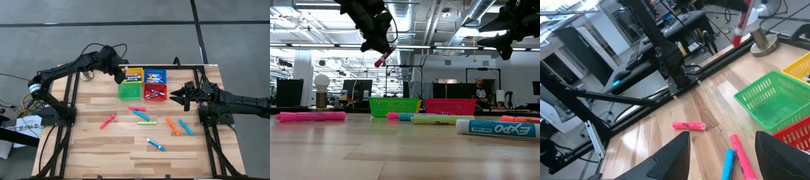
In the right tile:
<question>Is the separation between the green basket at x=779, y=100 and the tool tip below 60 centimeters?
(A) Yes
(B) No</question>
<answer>A</answer>
